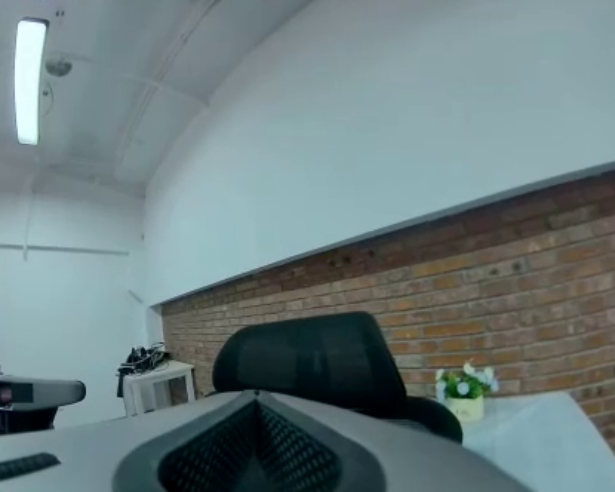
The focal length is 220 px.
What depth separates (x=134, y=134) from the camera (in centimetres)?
165.8

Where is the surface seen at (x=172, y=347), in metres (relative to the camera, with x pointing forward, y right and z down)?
(1.870, -1.379, 1.036)

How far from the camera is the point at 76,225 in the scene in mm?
1600

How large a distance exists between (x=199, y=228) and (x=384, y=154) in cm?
126.0

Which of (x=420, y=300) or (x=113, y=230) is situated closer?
(x=420, y=300)

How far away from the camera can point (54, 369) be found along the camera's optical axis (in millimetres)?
1001

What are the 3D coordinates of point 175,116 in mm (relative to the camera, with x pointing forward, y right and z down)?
(1669, -1088, -1206)

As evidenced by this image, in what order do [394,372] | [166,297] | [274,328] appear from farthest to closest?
[166,297] → [274,328] → [394,372]

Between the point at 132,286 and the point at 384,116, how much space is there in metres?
2.671

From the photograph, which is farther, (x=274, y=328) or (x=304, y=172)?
(x=304, y=172)

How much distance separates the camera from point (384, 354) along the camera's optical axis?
0.928 ft

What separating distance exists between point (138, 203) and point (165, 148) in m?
0.865

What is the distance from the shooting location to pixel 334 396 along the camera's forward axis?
0.993 ft

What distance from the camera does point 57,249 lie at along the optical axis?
137.4 cm

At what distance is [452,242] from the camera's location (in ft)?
2.564

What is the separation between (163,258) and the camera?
5.968ft

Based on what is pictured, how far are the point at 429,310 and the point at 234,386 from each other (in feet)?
2.394

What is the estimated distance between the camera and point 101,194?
1921mm

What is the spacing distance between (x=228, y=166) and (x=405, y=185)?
1049 millimetres

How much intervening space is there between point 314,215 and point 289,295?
1.438ft

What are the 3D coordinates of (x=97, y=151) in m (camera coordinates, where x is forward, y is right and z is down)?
(1.665, -2.098, -1.117)

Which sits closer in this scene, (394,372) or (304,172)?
(394,372)

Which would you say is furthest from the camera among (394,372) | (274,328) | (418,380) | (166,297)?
(166,297)
